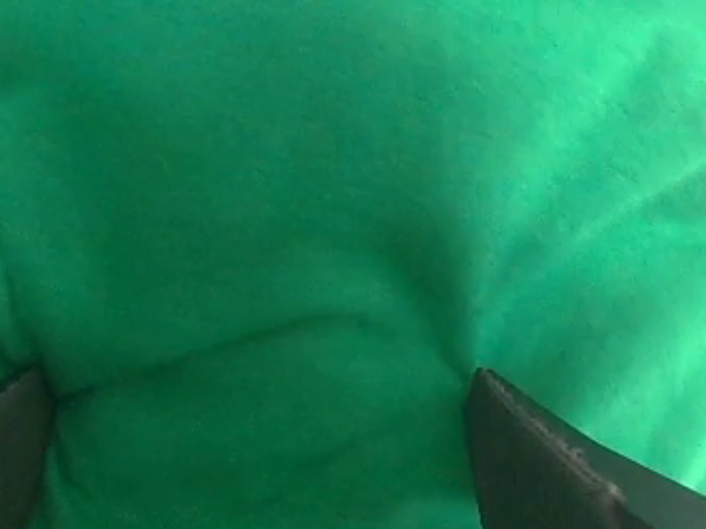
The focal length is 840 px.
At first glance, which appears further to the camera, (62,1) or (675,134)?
(675,134)

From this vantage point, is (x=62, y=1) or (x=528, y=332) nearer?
(x=62, y=1)

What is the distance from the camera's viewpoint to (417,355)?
0.463 feet

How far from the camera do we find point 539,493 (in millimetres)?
106

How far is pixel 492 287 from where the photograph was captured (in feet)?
0.46

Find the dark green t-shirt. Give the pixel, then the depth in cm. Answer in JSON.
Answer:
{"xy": [311, 92], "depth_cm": 13.2}

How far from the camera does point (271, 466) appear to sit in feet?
0.45

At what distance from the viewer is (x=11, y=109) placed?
124 mm

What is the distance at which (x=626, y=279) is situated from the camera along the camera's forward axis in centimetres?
15.0

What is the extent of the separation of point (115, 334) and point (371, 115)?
2.09 inches

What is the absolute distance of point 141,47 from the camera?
0.13m

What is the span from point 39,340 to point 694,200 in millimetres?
116

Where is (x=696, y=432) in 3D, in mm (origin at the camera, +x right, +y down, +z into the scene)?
(63, 31, 158)

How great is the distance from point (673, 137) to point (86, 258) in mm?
99

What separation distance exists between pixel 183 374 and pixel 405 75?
59 millimetres

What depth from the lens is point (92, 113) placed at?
12.6 centimetres

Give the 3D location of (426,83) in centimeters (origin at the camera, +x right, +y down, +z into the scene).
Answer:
(1.1, -2.8, 13.2)
